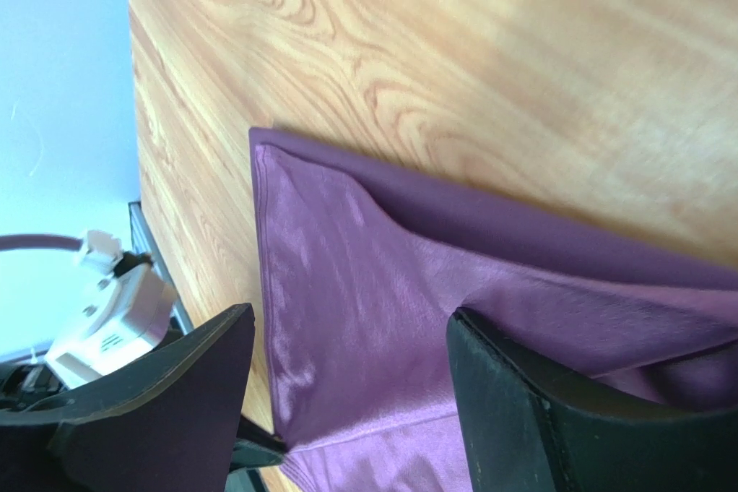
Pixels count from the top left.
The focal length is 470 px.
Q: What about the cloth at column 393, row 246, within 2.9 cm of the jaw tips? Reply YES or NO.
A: NO
